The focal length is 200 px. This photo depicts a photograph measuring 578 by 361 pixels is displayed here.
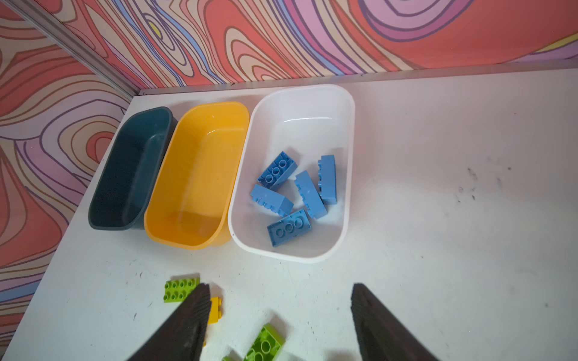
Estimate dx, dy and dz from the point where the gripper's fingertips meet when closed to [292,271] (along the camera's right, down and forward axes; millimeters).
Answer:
(23, 76, 203)

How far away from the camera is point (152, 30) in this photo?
0.445 meters

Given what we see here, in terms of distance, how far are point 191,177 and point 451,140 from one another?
44.8 centimetres

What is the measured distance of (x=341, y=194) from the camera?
0.308 meters

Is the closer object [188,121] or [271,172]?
[271,172]

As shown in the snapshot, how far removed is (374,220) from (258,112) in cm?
24.0

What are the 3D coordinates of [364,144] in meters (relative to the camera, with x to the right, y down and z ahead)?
(0.141, -0.053, 0.328)

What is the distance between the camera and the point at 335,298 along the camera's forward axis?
0.268 m

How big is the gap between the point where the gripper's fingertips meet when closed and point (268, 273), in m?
0.230

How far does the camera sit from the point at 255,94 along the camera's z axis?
0.451 metres

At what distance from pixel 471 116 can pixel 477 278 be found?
205 mm

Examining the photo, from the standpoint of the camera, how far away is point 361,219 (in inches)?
11.42

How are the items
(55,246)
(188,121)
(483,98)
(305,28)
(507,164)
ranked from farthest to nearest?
(55,246), (188,121), (305,28), (483,98), (507,164)

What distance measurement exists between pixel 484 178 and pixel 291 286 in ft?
0.941

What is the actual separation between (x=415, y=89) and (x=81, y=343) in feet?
2.414

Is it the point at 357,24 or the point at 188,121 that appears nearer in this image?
the point at 357,24

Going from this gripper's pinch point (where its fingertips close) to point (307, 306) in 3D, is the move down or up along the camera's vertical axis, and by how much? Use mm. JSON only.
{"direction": "down", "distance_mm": 112}

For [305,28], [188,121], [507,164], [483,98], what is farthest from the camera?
[188,121]

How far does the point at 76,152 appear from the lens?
0.563m

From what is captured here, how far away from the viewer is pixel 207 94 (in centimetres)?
51.1

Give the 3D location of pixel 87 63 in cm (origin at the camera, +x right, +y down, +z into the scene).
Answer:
(-52.1, -29.9, 55.5)

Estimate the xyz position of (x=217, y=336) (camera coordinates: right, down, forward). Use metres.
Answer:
(-0.089, 0.219, 0.302)

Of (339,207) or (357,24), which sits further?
(357,24)

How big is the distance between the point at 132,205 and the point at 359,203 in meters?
0.473

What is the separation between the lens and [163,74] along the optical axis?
0.564m

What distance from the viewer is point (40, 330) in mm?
427

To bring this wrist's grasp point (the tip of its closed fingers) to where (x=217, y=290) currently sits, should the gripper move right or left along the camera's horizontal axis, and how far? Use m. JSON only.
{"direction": "left", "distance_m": 0.095}
